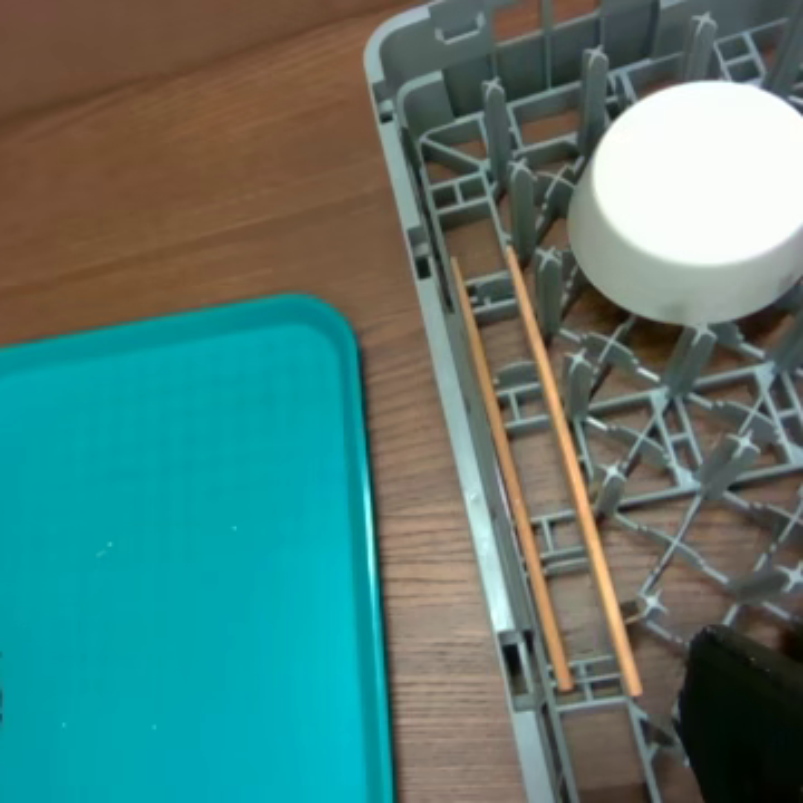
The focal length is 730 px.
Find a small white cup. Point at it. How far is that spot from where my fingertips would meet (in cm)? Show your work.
Where the fingertips would meet: at (335, 664), depth ≈ 9.5 cm
Small white cup: at (697, 199), depth ≈ 32.6 cm
Forward = object depth - fingertip depth = 32.6 - 9.5 = 23.1 cm
Right of the fingertips ≈ 16.3 cm
Down from the fingertips ≈ -12.5 cm
Distance = sqrt(forward^2 + right^2 + down^2) = sqrt(23.1^2 + 16.3^2 + (-12.5)^2) = 30.9 cm
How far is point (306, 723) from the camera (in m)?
0.386
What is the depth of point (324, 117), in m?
0.520
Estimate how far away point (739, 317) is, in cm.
34.4
